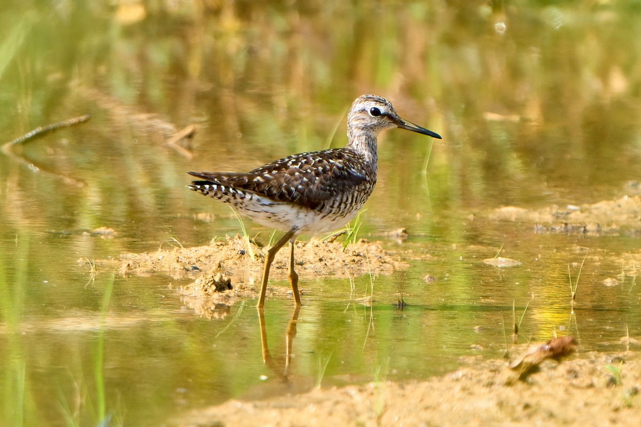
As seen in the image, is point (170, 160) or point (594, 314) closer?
point (594, 314)

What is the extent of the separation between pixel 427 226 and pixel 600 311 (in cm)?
234

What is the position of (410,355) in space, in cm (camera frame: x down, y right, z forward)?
(80, 51, 543)

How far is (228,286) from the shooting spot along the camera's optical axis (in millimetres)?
6508

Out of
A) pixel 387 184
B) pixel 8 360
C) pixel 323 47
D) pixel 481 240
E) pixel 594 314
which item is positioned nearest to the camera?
pixel 8 360

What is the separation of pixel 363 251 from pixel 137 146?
4.17 m

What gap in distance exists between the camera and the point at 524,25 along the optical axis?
20.1 metres

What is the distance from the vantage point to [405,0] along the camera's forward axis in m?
21.9

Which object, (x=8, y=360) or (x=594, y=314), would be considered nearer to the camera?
(x=8, y=360)

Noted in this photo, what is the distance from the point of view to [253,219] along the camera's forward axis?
257 inches

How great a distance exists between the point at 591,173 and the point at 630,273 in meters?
3.29

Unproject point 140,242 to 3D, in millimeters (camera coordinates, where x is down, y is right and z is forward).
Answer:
(225, -1394, 7473)

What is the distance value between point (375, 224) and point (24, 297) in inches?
129

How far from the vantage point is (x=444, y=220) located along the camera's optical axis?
8547 mm

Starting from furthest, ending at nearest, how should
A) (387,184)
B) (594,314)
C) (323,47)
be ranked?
(323,47), (387,184), (594,314)

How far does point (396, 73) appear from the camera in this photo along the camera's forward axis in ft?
48.1

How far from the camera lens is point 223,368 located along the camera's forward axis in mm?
5145

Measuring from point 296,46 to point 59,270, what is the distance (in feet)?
35.4

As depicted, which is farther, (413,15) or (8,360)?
(413,15)

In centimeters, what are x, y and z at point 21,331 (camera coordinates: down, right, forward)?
(67, -169, 547)

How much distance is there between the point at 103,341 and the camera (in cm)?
541

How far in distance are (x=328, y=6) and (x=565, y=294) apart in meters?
14.7

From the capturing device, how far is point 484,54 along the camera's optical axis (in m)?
16.8
